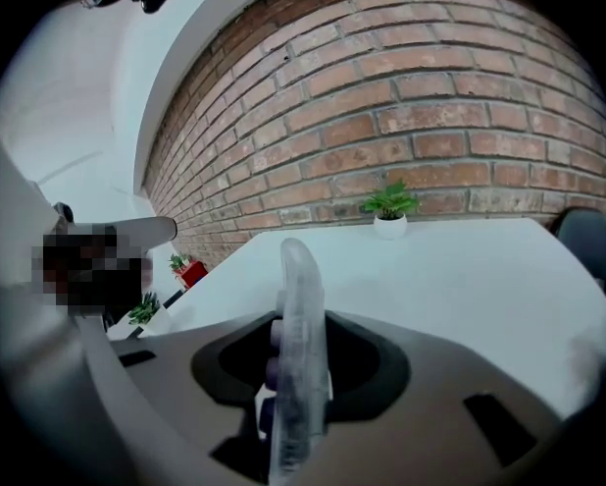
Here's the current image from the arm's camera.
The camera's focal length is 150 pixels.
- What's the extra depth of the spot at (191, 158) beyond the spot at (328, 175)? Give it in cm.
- My estimate is 18.0 centimetres.
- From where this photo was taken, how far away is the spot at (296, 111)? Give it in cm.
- About 26.4 centimetres.
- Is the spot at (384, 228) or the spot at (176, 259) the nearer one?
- Pretty sure it's the spot at (384, 228).
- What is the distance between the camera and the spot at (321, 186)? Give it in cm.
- I'd estimate 33.9 centimetres.
